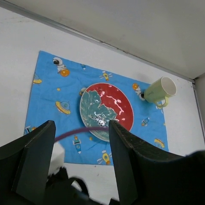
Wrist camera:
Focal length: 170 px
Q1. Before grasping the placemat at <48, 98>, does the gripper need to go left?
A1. Yep.

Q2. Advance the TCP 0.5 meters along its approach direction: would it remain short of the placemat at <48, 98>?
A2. Nope.

